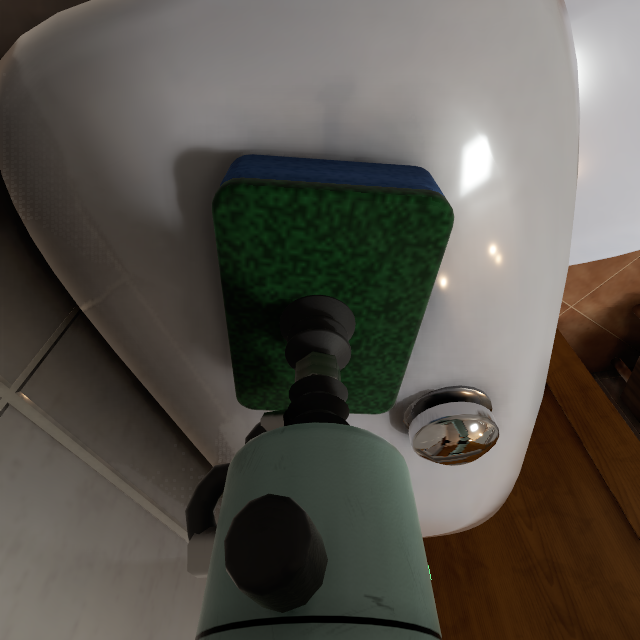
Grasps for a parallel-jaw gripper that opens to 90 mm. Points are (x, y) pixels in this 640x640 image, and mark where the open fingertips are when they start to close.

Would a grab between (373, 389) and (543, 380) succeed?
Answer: No

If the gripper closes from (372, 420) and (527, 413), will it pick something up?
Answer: Yes

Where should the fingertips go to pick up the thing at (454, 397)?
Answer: [[385, 430], [513, 400]]

